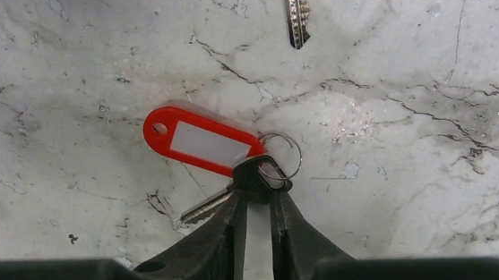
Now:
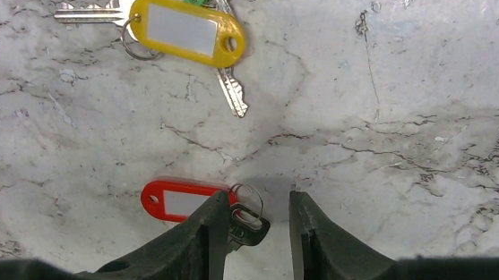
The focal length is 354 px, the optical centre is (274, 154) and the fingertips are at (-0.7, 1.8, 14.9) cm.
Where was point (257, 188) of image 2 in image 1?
[293, 137]
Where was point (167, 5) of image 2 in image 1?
out of view
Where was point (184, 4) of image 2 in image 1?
out of view
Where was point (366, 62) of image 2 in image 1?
[459, 12]
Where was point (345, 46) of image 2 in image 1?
out of view
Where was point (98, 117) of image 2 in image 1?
[104, 11]
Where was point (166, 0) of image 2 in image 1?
out of view
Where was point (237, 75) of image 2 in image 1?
out of view
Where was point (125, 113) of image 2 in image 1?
[145, 13]
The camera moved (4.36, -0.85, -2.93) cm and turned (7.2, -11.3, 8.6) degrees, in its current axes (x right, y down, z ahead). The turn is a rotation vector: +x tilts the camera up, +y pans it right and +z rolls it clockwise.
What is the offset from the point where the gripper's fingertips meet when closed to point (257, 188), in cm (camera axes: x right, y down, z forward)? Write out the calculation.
Match in image 1: (293, 137)
Lens distortion: small
With the camera's turn undone = (293, 137) rotated by (-7.2, 11.3, -8.6) degrees = (365, 174)
Parallax in x = 365 - 257 = 108 px
Pixels from centre = 365 - 274 = 91 px
Depth = (focal length * move right - pixels from centre * move ahead) / parallax = (354 * 4.36 - 91 * (-2.93)) / 108 = (1543.44 - (-266.63)) / 108 = 1810.07 / 108 = 16.8 cm
Right of the camera = (x - centre x) * depth / focal length = (257 - 274) * 16.8 / 354 = -0.8 cm
Down from the camera = (y - centre y) * depth / focal length = (188 - 154) * 16.8 / 354 = 1.6 cm
Offset = (right, down, depth) - fingertips = (-0.8, 1.6, 16.8) - (-0.7, 1.8, 14.9) = (-0.1, -0.2, 1.9) cm
Would the fingertips close on that exact spot? maybe
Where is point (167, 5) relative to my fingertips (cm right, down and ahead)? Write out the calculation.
Match in image 1: out of view, so can't triangulate
Depth ≈ 13.9 cm
Right of the camera = (x - centre x) * depth / focal length = (167 - 274) * 13.9 / 354 = -4.2 cm
Down from the camera = (y - centre y) * depth / focal length = (5 - 154) * 13.9 / 354 = -5.9 cm
Offset = (right, down, depth) - fingertips = (-4.2, -5.9, 13.9) - (-0.7, 1.8, 14.9) = (-3.5, -7.7, -1.0) cm
Would the fingertips close on that exact spot? no
